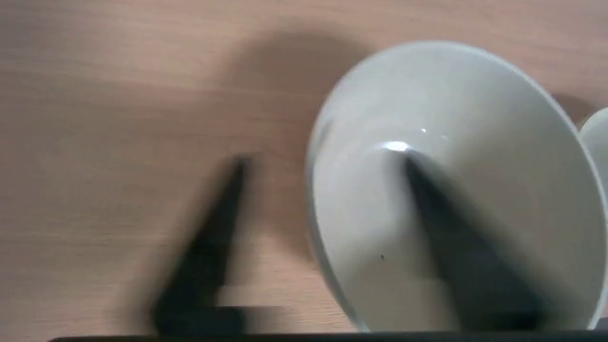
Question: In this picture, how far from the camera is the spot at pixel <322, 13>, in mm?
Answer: 188mm

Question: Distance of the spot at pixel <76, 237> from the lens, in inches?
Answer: 5.2in

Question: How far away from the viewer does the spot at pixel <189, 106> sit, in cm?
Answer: 15.6cm

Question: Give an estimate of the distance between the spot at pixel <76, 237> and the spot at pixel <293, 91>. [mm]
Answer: 124mm

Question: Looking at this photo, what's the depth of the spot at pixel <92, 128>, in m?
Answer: 0.143m

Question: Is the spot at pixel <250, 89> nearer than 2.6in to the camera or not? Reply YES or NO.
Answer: NO

